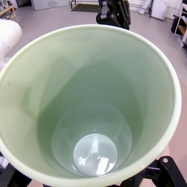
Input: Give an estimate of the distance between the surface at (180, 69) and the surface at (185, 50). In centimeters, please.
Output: 66.9 centimeters.
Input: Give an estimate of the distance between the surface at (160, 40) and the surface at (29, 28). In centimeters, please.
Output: 269.7 centimeters.
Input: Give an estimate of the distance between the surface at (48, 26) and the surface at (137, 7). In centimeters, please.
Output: 223.4 centimeters.
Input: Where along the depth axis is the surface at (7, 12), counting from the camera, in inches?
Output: 88.6 inches.
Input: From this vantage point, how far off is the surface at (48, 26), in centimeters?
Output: 262.0 centimeters.
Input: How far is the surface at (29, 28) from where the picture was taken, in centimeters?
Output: 264.4 centimeters.
